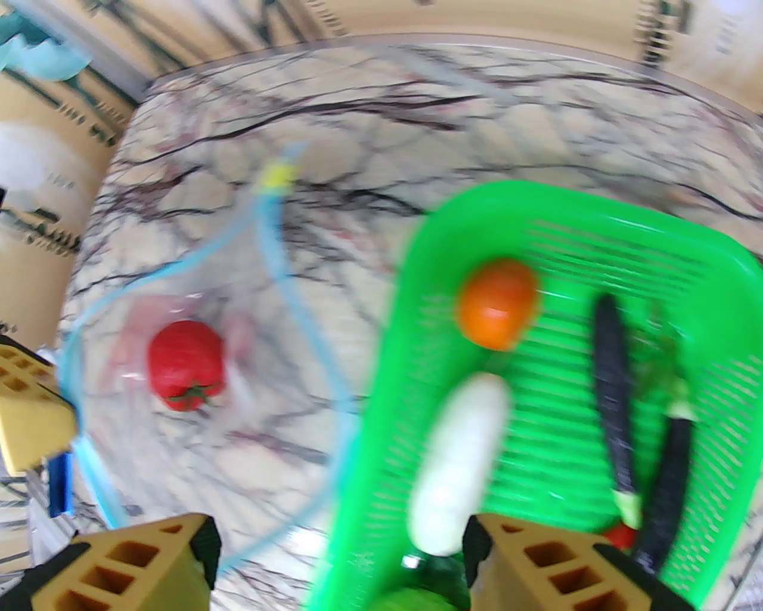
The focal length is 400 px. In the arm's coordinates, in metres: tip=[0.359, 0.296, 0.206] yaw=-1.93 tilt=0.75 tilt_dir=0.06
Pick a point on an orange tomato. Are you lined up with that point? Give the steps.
Orange tomato: at (499, 298)
Spot straight below the gripper: (439, 433)
Offset right in the picture ≈ 0.040 m
Offset up in the picture ≈ 0.081 m
Picture right, in the arm's axes = (cos(yaw), sin(yaw)) = (cos(-1.93), sin(-1.93)) = (-0.352, -0.936)
Picture up, in the arm's axes = (-sin(yaw), cos(yaw)) = (0.936, -0.352)
Move = offset right · picture right + offset up · picture up = 0.040 · (-0.352, -0.936) + 0.081 · (0.936, -0.352) = (0.062, -0.066) m
Target = tip + move = (0.359, 0.296) + (0.062, -0.066) = (0.421, 0.230) m
Distance to move = √(0.062² + (-0.066)²) = 0.091 m
Lined up (within 0.02 m)? 0.091 ≥ 0.02, so no
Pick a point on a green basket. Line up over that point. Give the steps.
Green basket: at (586, 244)
Spot straight below the gripper: (439, 433)
Offset right in the picture ≈ 0.100 m
Offset up in the picture ≈ 0.107 m
Picture right, in the arm's axes = (cos(yaw), sin(yaw)) = (cos(-1.93), sin(-1.93)) = (-0.352, -0.936)
Picture up, in the arm's axes = (-sin(yaw), cos(yaw)) = (0.936, -0.352)
Move = offset right · picture right + offset up · picture up = 0.100 · (-0.352, -0.936) + 0.107 · (0.936, -0.352) = (0.065, -0.131) m
Target = tip + move = (0.359, 0.296) + (0.065, -0.131) = (0.424, 0.165) m
Distance to move = √(0.065² + (-0.131)²) = 0.146 m
Lined up to begin with (within 0.02 m)? 0.146 ≥ 0.02, so no
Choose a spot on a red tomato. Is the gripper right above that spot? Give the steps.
Red tomato: at (186, 370)
Spot straight below the gripper: (439, 433)
Offset right in the picture ≈ -0.202 m
Offset up in the picture ≈ 0.041 m
Picture right, in the arm's axes = (cos(yaw), sin(yaw)) = (cos(-1.93), sin(-1.93)) = (-0.352, -0.936)
Picture up, in the arm's axes = (-sin(yaw), cos(yaw)) = (0.936, -0.352)
Move = offset right · picture right + offset up · picture up = -0.202 · (-0.352, -0.936) + 0.041 · (0.936, -0.352) = (0.109, 0.175) m
Target = tip + move = (0.359, 0.296) + (0.109, 0.175) = (0.468, 0.471) m
Distance to move = √(0.109² + 0.175²) = 0.206 m
Lined up (within 0.02 m)? 0.206 ≥ 0.02, so no
